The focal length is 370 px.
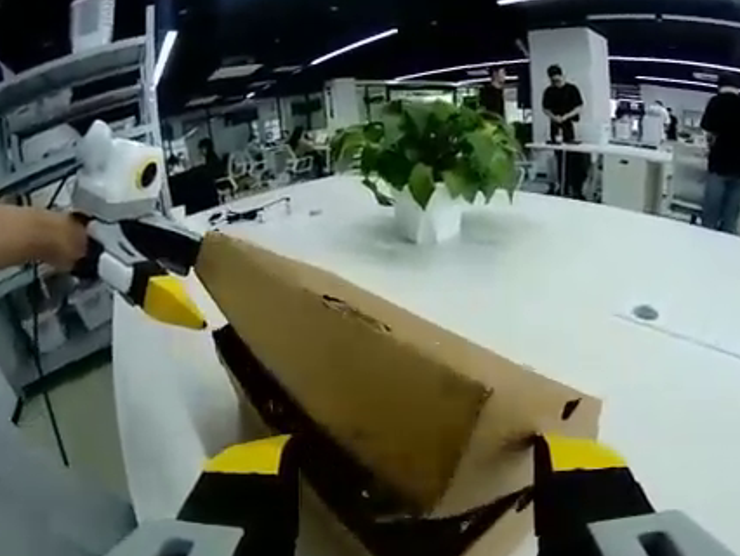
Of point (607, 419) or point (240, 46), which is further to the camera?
point (240, 46)

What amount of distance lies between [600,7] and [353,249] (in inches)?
203.07

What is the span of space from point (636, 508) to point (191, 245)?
1.159 feet

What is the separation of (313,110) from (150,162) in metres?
6.745

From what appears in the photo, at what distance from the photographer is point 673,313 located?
0.376m

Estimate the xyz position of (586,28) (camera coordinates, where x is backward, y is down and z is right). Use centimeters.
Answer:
(-368.8, -366.9, 299.3)

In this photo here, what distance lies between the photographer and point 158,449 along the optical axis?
0.300 m

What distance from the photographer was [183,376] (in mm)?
417

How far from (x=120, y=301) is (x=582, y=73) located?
227.01 inches

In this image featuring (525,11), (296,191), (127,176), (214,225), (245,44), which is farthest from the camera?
(245,44)

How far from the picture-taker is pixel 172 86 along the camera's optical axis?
5.107m

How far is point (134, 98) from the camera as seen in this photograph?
264.0 centimetres

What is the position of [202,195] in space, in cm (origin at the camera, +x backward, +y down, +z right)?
(-259.4, -63.4, -131.6)

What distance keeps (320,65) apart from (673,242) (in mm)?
6858

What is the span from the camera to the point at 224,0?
113.53 inches

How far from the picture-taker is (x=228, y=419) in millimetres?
341

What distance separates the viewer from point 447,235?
74.7cm

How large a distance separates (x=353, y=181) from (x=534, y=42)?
4.875 metres

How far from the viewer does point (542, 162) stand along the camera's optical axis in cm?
368.4

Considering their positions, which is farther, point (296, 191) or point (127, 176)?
point (296, 191)

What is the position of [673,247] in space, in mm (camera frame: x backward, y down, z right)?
(-572, -67, 629)

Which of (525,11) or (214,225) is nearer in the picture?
(214,225)

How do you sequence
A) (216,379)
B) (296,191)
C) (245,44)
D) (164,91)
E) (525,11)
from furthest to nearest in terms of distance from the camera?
1. (164,91)
2. (245,44)
3. (525,11)
4. (296,191)
5. (216,379)
